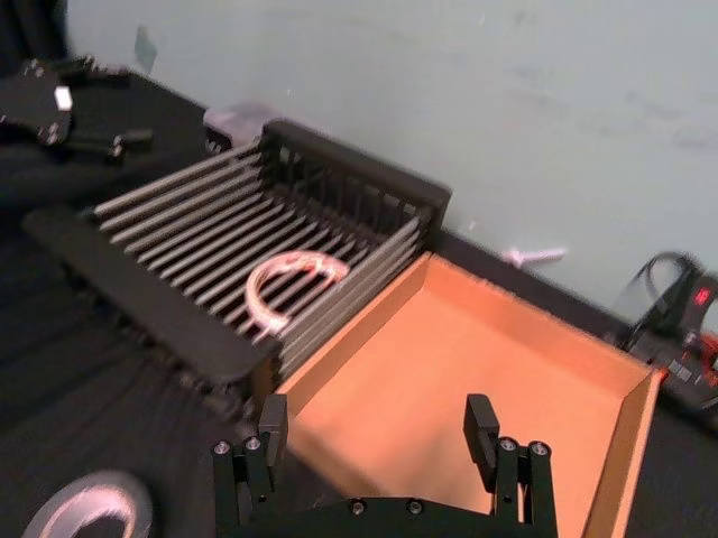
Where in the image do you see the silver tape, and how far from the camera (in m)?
[90,511], 0.237 m

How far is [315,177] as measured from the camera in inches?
18.98

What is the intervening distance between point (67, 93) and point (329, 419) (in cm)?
32.5

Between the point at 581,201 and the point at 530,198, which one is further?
the point at 530,198

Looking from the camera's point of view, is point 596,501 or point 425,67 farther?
point 425,67

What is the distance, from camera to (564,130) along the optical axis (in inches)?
15.11

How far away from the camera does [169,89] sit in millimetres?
754

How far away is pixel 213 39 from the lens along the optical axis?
2.077ft

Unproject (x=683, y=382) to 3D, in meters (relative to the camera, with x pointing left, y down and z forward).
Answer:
(-0.239, 0.080, 0.325)

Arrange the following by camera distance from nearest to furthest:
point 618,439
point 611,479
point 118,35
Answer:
point 611,479
point 618,439
point 118,35

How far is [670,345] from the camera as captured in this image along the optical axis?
33.4cm

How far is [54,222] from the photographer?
30.7 centimetres

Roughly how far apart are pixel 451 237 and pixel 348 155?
15.1 cm

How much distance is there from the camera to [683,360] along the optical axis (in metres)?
0.329

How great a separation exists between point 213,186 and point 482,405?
0.366 meters

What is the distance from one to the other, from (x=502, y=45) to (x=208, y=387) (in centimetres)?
37.2

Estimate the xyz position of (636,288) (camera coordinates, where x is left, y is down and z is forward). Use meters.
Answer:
(-0.255, 0.012, 0.407)

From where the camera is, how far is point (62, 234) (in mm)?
297
